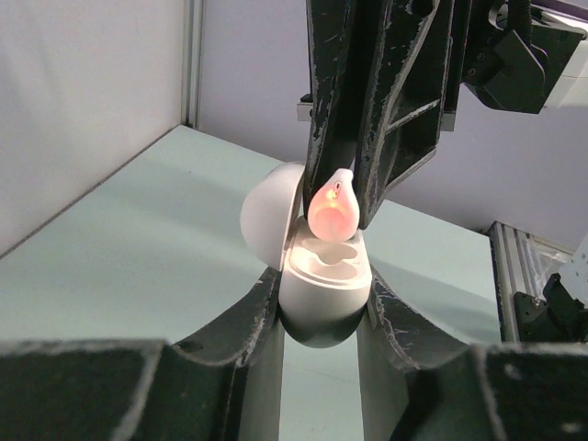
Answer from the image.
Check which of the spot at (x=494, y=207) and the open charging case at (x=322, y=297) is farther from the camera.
the spot at (x=494, y=207)
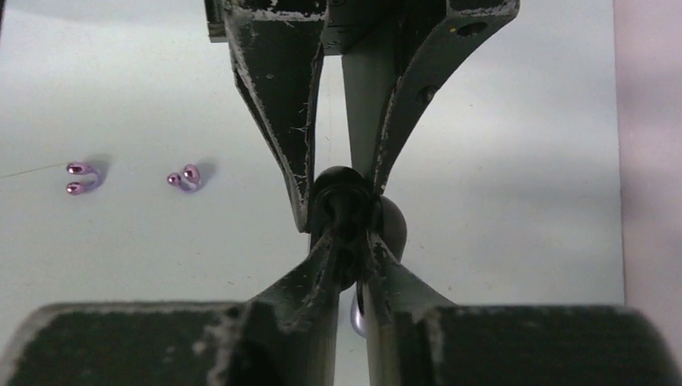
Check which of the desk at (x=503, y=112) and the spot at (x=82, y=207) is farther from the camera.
the desk at (x=503, y=112)
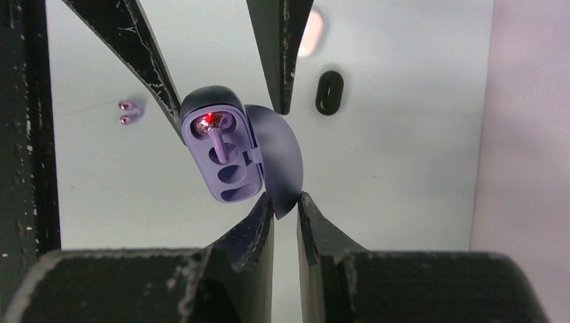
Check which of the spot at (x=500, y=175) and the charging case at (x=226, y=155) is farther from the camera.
the spot at (x=500, y=175)
